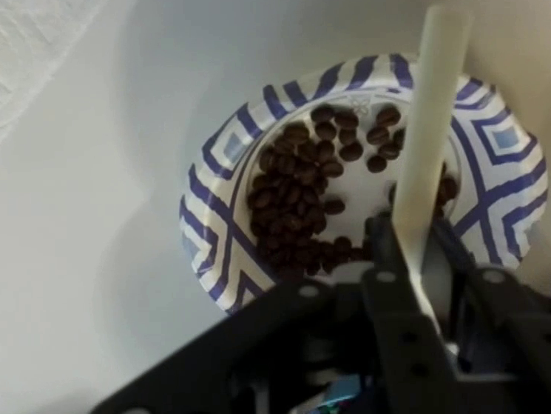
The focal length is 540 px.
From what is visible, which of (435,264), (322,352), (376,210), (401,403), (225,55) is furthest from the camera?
(376,210)

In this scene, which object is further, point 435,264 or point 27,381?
point 27,381

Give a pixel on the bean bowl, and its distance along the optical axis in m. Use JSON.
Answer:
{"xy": [218, 205], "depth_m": 0.215}

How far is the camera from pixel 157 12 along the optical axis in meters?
0.197

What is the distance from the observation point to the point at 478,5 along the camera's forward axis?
20.3cm

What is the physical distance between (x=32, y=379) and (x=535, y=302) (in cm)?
28.1

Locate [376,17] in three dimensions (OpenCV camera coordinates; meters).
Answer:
(0.038, -0.072, 0.203)

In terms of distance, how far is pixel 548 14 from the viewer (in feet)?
0.676

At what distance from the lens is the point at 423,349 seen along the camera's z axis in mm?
93

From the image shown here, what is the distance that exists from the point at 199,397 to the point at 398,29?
164mm

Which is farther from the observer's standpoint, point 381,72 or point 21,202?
point 21,202

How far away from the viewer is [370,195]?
0.820 feet

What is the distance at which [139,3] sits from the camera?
0.195 m

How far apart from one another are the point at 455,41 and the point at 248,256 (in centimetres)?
14.0

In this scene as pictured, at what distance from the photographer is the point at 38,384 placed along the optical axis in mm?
313

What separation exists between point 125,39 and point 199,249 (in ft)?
0.275

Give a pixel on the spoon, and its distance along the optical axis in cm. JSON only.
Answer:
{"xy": [430, 124], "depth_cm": 14.8}

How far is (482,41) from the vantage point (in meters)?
0.211

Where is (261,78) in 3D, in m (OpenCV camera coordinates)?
(-0.005, -0.051, 0.214)
